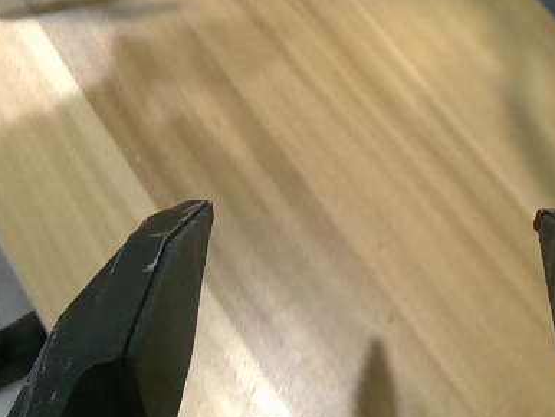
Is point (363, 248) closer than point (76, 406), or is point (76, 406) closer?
point (76, 406)

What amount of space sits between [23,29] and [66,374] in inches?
8.62

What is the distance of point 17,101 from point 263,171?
104mm

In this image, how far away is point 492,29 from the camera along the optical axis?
0.284 meters

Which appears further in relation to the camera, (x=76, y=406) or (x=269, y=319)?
(x=269, y=319)

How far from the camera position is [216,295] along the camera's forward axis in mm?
215

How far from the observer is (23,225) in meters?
0.218

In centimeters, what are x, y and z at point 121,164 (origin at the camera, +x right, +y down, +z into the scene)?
(-6.1, -1.8, 23.2)

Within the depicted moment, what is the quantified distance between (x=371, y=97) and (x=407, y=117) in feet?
0.062

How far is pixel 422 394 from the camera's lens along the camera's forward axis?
0.206 meters

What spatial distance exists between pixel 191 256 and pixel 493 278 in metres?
0.156

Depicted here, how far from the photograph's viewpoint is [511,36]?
28.3 cm

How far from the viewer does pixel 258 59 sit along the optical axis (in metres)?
0.261

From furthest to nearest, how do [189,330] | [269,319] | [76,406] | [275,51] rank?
[275,51] → [269,319] → [189,330] → [76,406]

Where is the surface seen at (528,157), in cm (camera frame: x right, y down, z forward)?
(11.6, -2.4, 25.3)

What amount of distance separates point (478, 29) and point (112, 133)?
7.33 inches

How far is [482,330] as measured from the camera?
0.715 feet

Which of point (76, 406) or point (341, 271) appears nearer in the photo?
point (76, 406)

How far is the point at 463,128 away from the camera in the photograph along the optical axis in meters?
0.256

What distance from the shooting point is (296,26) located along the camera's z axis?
27.1 centimetres

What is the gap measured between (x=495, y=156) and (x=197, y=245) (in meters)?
0.179

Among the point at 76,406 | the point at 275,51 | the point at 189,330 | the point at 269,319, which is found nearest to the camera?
the point at 76,406

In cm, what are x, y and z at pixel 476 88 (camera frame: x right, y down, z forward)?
(9.6, -5.8, 26.7)
